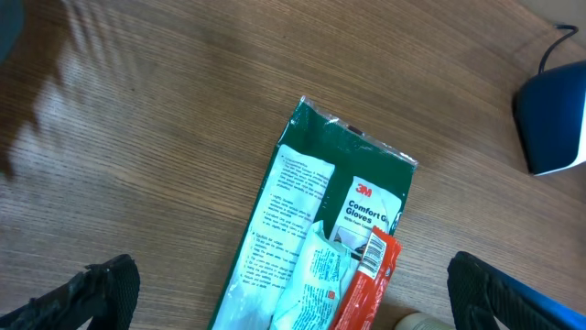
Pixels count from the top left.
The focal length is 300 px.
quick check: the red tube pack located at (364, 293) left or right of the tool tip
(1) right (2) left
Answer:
(1)
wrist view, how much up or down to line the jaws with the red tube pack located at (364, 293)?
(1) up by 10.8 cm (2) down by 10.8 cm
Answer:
(2)
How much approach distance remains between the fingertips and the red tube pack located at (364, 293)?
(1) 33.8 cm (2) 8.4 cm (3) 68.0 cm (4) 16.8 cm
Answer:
(2)
